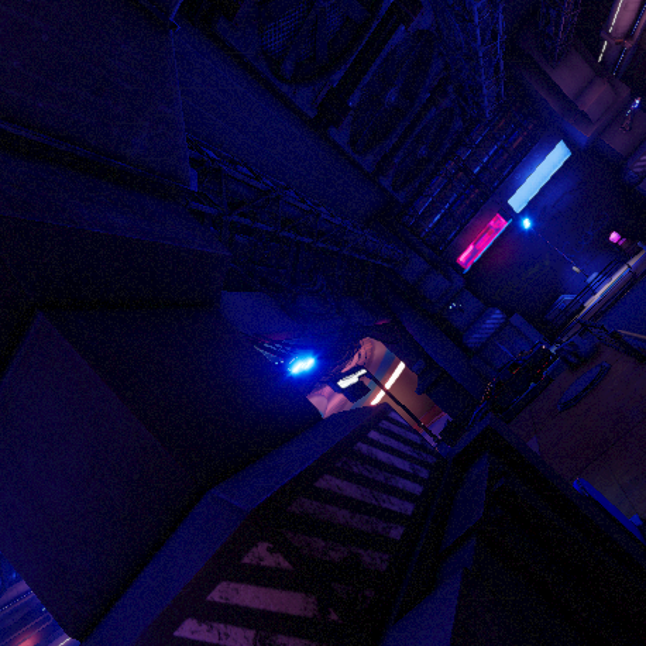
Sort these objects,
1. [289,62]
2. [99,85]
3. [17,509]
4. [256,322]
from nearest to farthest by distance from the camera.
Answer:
[17,509] → [99,85] → [289,62] → [256,322]

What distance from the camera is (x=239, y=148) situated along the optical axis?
1478cm

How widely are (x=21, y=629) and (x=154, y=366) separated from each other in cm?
3328

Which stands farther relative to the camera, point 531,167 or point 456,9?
point 531,167

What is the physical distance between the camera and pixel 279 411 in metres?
4.49

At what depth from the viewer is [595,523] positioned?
422cm

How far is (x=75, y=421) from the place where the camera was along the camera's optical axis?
3.46 metres

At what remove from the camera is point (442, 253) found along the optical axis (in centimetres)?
2983

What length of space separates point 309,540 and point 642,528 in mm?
5397

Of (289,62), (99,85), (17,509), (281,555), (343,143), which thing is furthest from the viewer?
(343,143)

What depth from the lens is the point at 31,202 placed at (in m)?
3.72

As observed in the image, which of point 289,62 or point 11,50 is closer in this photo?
point 11,50

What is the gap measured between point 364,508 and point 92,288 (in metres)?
2.87

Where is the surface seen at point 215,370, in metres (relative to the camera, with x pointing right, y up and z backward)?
(-1.01, -0.47, -4.36)

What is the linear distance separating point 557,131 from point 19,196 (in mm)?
30226

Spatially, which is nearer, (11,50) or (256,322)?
(11,50)

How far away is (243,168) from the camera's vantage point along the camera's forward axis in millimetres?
11414

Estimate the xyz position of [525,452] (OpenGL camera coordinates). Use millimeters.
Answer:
(2224, -1422, -4681)

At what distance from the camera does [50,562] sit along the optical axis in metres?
3.66

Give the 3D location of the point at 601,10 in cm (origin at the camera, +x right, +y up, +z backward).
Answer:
(1398, 1549, -2285)

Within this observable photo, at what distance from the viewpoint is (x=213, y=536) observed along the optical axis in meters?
2.62

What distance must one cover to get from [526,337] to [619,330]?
9739 mm

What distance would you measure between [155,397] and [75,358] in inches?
24.0
